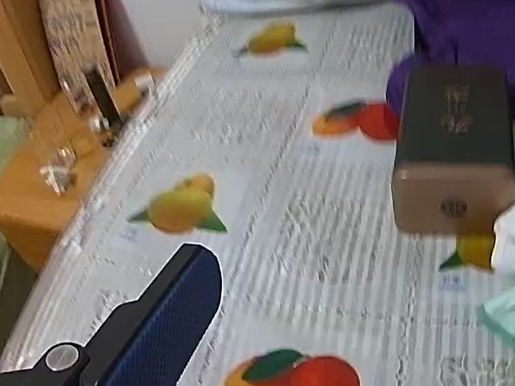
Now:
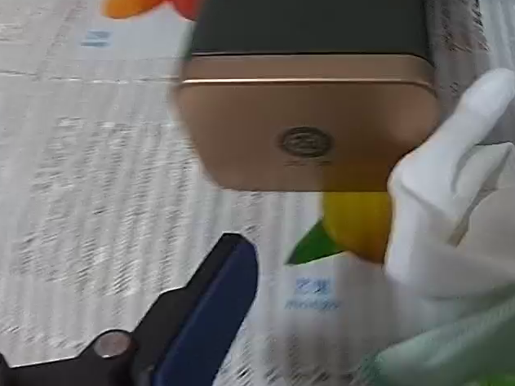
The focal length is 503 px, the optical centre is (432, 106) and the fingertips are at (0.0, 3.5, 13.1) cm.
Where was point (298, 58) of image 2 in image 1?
[450, 166]
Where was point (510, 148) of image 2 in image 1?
out of view
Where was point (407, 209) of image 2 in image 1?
[501, 237]
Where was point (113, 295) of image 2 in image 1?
[339, 284]
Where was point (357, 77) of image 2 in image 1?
[479, 176]
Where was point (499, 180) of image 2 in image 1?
out of view
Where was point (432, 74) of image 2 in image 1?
out of view
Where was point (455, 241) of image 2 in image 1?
out of view
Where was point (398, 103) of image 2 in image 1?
[499, 188]
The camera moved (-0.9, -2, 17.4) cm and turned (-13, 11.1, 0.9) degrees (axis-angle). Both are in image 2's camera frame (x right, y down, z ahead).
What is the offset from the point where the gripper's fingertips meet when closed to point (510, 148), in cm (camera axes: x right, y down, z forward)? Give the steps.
Match in image 1: out of view, so can't triangulate
Depth by eye ≈ 16.2 cm
Right of the camera = (x - centre x) × depth / focal length = (510 - 432) × 16.2 / 503 = 2.5 cm
Down from the camera = (y - centre y) × depth / focal length = (148 - 106) × 16.2 / 503 = 1.4 cm
From the fingertips = (right, down, depth) - fingertips = (2.5, 1.4, 16.2) - (0.0, 3.5, 13.1) = (2.5, -2.1, 3.1) cm
Between the fingers? no
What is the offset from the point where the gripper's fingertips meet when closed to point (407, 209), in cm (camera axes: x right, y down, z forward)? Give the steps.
Match in image 1: (501, 237)
Lens distortion: small
With the camera's turn undone = (501, 237) rotated by (13, -11.1, -0.9) degrees = (403, 119)
Shift in y = 119 - 209 = -90 px
Pixels from centre = 119 - 106 = 13 px
Depth = (focal length × move down - pixels from centre × move ahead) / shift = (503 × (-2) - 13 × 17.4) / (-90) = (-1006 - 226.2) / (-90) = -1232.2 / (-90) = 13.7 cm
Right of the camera = (x - centre x) × depth / focal length = (407 - 432) × 13.7 / 503 = -0.7 cm
Down from the camera = (y - centre y) × depth / focal length = (209 - 106) × 13.7 / 503 = 2.8 cm
From the fingertips = (right, down, depth) - fingertips = (-0.7, 2.8, 13.7) - (0.0, 3.5, 13.1) = (-0.7, -0.7, 0.6) cm
Between the fingers? maybe
